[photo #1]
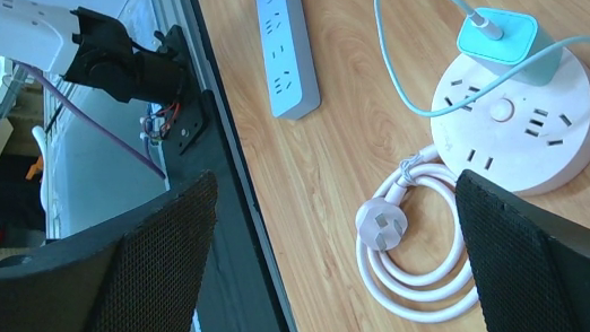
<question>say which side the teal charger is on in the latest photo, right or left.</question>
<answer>right</answer>
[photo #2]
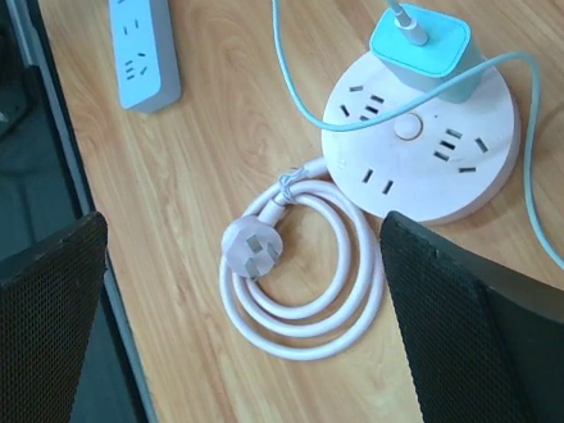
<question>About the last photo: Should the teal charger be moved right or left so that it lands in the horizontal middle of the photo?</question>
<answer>left</answer>
